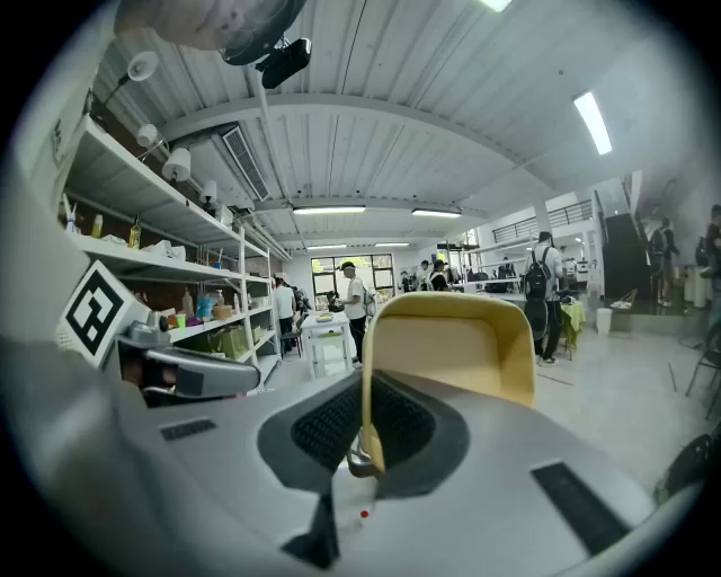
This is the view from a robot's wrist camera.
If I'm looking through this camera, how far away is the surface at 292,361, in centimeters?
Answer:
~272.8 centimeters
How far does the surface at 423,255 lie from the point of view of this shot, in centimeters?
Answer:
~581.1 centimeters
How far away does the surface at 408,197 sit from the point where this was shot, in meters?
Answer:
~3.201 meters
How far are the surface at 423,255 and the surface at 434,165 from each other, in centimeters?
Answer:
~383.6 centimeters
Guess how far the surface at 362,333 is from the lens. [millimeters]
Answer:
~2346 millimeters
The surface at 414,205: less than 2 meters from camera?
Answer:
no
